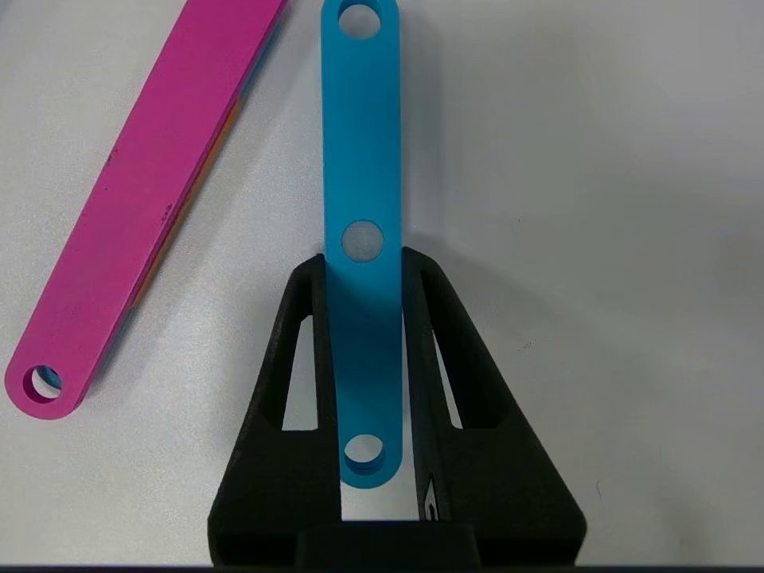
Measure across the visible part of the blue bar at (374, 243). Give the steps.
Physical span ≈ 1.8 cm
Edge pixels: (325, 244), (402, 243)
Span in the image = sqrt((402 - 325)^2 + (244 - 243)^2) = 77 px
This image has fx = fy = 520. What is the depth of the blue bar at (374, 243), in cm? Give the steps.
Depth = focal length * physical span / span in the image = 520 * 1.8 / 77 = 12.2 cm
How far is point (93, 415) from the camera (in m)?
0.138
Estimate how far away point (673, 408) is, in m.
0.138
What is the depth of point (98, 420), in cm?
13.8
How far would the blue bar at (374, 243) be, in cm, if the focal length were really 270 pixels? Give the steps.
Depth = focal length * physical span / span in the image = 270 * 1.8 / 77 = 6.3 cm
